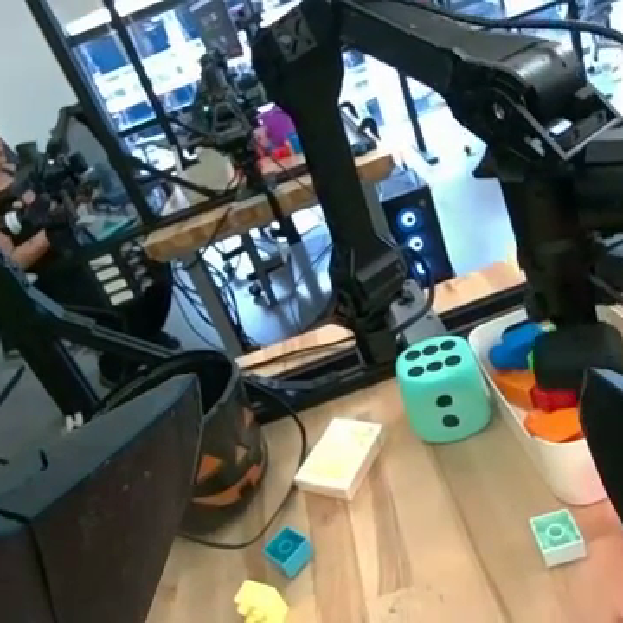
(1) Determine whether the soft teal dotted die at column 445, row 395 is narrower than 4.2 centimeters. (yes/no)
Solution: no
